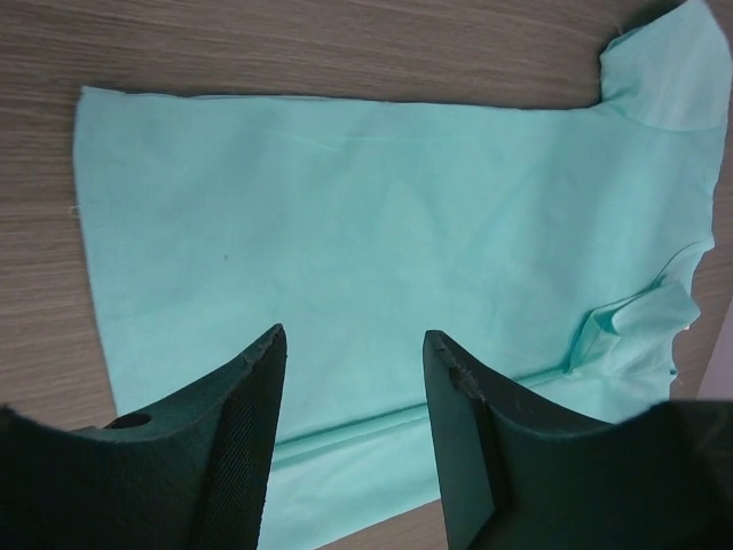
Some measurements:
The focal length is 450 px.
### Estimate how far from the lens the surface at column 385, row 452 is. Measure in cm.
36.8

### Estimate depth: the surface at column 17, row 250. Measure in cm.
20.9

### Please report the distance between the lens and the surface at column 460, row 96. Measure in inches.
11.5

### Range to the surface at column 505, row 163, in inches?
12.9

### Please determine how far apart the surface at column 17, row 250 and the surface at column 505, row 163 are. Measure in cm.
29.9

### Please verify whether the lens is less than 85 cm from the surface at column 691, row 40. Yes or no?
yes

